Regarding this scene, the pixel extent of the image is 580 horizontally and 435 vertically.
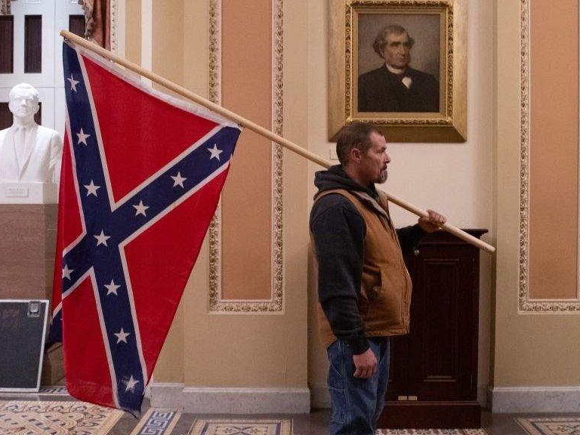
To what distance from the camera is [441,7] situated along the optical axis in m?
3.87

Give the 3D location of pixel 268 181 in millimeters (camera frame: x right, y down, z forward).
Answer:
(-139, -230, 3773)

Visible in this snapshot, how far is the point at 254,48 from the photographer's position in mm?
3755

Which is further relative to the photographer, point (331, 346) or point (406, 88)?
point (406, 88)

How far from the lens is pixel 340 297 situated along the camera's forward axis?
196 cm

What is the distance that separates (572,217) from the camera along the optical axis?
391 centimetres

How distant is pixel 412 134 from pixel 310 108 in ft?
2.27

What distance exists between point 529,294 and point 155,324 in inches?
105

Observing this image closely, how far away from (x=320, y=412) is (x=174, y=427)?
3.08 ft

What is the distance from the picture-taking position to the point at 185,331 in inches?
148

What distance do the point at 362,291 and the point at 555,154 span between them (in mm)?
2397

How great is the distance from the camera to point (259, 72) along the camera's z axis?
3753mm

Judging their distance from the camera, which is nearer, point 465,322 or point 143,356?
point 143,356

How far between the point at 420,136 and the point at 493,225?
750mm

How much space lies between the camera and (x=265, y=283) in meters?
3.78

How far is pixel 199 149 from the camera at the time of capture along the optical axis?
7.50ft

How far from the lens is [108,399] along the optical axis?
217 centimetres

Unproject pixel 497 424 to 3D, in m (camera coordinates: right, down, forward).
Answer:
(1.26, 1.26, 3.65)

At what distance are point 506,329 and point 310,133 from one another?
1797 mm

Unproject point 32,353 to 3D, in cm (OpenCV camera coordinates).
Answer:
(-188, 100, 420)

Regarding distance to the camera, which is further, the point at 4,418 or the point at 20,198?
the point at 20,198

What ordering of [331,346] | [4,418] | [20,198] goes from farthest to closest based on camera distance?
1. [20,198]
2. [4,418]
3. [331,346]

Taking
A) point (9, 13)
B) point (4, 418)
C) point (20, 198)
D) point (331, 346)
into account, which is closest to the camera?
point (331, 346)
